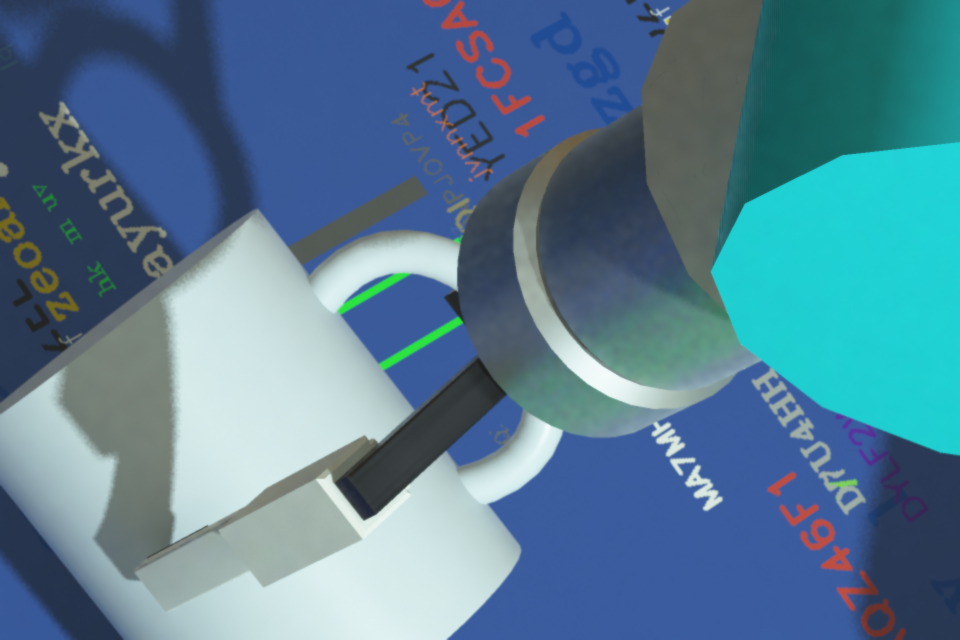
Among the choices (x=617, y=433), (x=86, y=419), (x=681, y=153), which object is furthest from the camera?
(x=86, y=419)

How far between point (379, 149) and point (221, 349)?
21.0 centimetres

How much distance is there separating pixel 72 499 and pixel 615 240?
18.1 cm

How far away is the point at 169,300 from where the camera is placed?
0.746m

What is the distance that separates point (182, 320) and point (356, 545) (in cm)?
6.2

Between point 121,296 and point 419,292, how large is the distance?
0.085m

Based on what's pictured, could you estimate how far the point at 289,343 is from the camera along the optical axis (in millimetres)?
758

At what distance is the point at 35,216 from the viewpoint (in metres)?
0.902

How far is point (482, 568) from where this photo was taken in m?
0.768

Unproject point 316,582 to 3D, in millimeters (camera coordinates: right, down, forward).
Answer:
(-35, 57, 750)

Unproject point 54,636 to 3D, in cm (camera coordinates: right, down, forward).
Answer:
(-10.6, 7.9, 86.0)

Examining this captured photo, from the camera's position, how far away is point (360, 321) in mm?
927

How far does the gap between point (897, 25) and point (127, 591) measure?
1.001ft

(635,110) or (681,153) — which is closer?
(681,153)

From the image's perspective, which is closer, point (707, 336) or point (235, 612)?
point (707, 336)

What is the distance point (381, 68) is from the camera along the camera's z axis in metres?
0.960

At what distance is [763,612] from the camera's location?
0.939 m

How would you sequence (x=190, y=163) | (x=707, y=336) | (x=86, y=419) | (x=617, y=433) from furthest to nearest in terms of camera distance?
(x=190, y=163)
(x=86, y=419)
(x=617, y=433)
(x=707, y=336)

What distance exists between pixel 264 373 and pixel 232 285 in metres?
0.021

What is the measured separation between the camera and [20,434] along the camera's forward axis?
75.4 centimetres

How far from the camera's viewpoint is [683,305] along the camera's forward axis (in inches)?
24.43

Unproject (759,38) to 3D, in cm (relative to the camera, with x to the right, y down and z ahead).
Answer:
(4.5, -4.5, 55.5)
